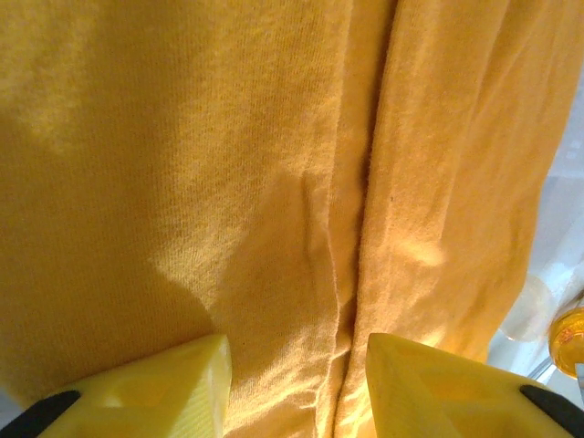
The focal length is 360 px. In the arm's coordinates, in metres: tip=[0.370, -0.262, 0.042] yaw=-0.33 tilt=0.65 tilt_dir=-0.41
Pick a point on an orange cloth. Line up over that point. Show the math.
Orange cloth: at (295, 178)
Spot straight below the gripper: (274, 327)
Offset right in the picture ~ 0.008 m
Offset up in the picture ~ 0.043 m
Picture right, in the arm's axes = (cos(yaw), sin(yaw)) = (cos(-0.33), sin(-0.33)) = (0.946, -0.324)
Picture up, in the arm's axes = (-sin(yaw), cos(yaw)) = (0.324, 0.946)
Move = offset right * picture right + offset up * picture up = 0.008 * (0.946, -0.324) + 0.043 * (0.324, 0.946) = (0.021, 0.038) m
Goal = tip + move = (0.370, -0.262) + (0.021, 0.038) = (0.391, -0.224) m
Distance to move = sqrt(0.021**2 + 0.038**2) = 0.043 m
Lined up to begin with (within 0.02 m)? 0.043 >= 0.02, so no
